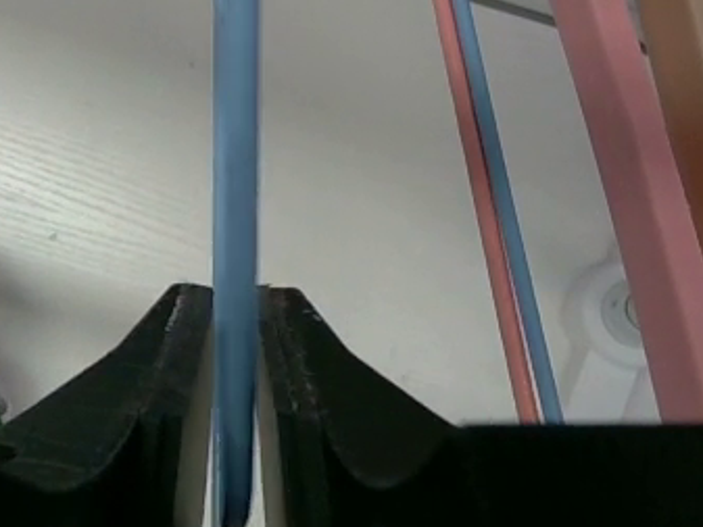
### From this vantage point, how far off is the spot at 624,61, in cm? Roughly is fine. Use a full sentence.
The depth of the spot at 624,61 is 15 cm.

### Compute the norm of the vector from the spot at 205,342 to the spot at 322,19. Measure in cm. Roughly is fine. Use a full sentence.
The spot at 205,342 and the spot at 322,19 sit about 42 cm from each other.

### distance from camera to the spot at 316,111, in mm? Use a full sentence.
Seen from the camera, the spot at 316,111 lies at a depth of 487 mm.

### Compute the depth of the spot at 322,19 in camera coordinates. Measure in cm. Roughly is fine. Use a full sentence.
The depth of the spot at 322,19 is 50 cm.

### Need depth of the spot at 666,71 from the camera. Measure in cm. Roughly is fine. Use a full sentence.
The range from the camera to the spot at 666,71 is 15 cm.

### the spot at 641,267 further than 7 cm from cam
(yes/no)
Yes.

